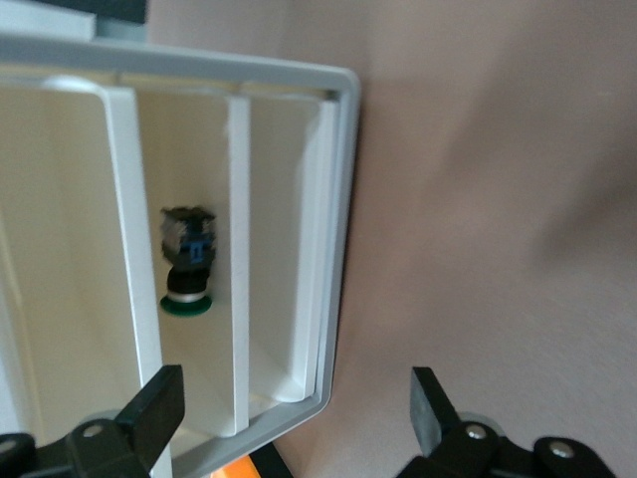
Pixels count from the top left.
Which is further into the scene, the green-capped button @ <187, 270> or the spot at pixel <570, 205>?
green-capped button @ <187, 270>
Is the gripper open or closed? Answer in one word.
Open
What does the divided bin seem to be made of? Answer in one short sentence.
It seems to be made of plastic.
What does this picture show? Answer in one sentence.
A robot gripper's two black fingers are seen above a pale divided bin holding a small black part with a green round end, next to a plain pinkish-beige surface.
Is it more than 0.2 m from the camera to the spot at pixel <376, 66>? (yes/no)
Yes.
